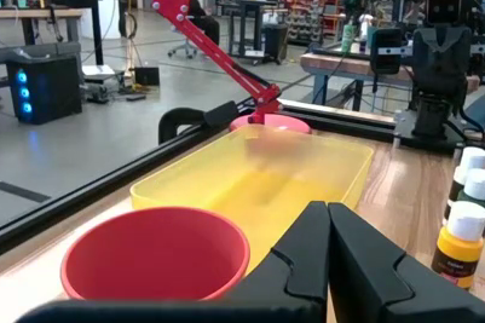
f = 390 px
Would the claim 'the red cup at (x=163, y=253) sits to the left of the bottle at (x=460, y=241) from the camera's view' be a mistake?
No.
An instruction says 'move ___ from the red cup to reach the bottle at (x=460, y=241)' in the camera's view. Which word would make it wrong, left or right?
Left.
